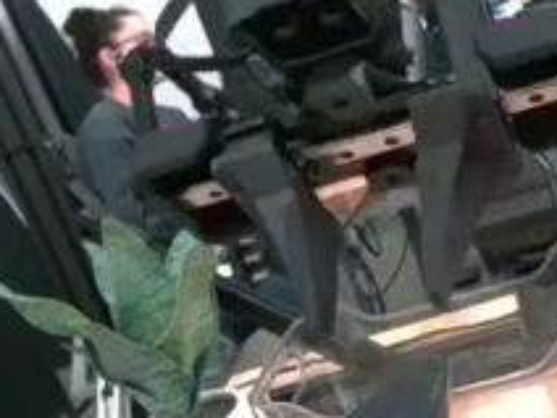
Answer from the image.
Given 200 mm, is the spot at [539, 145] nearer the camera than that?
no
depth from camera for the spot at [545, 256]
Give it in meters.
0.603 m
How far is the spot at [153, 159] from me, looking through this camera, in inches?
14.4 in
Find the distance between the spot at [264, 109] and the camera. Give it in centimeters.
36.3 cm
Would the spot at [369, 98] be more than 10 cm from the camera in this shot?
yes
